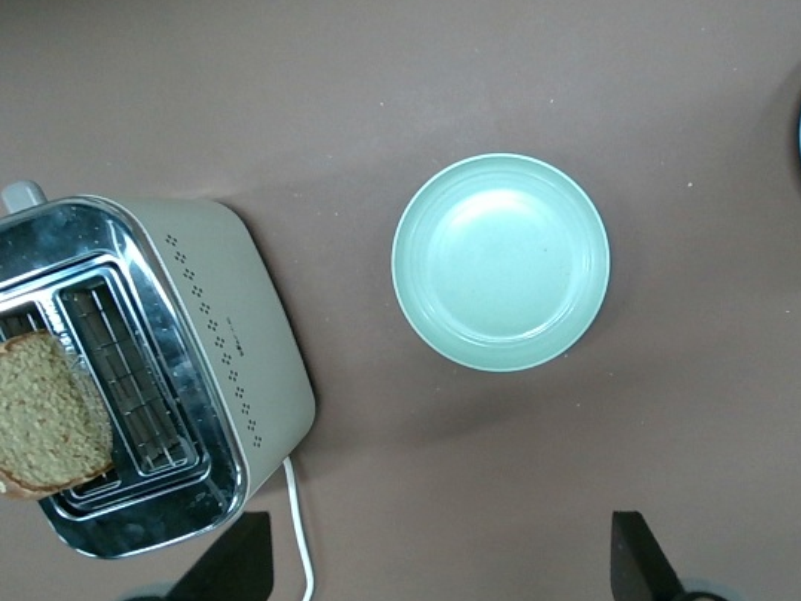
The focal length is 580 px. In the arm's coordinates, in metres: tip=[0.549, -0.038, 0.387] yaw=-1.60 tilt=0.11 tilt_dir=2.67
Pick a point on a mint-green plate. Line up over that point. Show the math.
Mint-green plate: at (500, 243)
Going straight down, the gripper lands at: (489, 293)
Offset right in the picture ≈ 0.011 m
Offset up in the picture ≈ 0.047 m
Picture right, in the arm's axes = (cos(yaw), sin(yaw)) = (cos(-1.60), sin(-1.60)) = (-0.029, -1.000)
Picture up, in the arm's axes = (-sin(yaw), cos(yaw)) = (1.000, -0.029)
Move = offset right × picture right + offset up × picture up = 0.011 × (-0.029, -1.000) + 0.047 × (1.000, -0.029) = (0.047, -0.012) m
Target = tip + move = (0.549, -0.038) + (0.047, -0.012) = (0.596, -0.050) m
Length of the move = √(0.047² + (-0.012)²) = 0.049 m
Lined up to begin with (within 0.02 m)? 0.049 ≥ 0.02, so no
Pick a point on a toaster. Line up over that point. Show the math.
Toaster: at (153, 292)
Going straight down, the gripper lands at: (489, 293)
Offset right in the picture ≈ -0.215 m
Offset up in the picture ≈ 0.033 m
Picture right, in the arm's axes = (cos(yaw), sin(yaw)) = (cos(-1.60), sin(-1.60)) = (-0.029, -1.000)
Picture up, in the arm's axes = (-sin(yaw), cos(yaw)) = (1.000, -0.029)
Move = offset right × picture right + offset up × picture up = -0.215 × (-0.029, -1.000) + 0.033 × (1.000, -0.029) = (0.039, 0.214) m
Target = tip + move = (0.549, -0.038) + (0.039, 0.214) = (0.588, 0.176) m
Length of the move = √(0.039² + 0.214²) = 0.218 m
Lined up to begin with (within 0.02 m)? 0.218 ≥ 0.02, so no
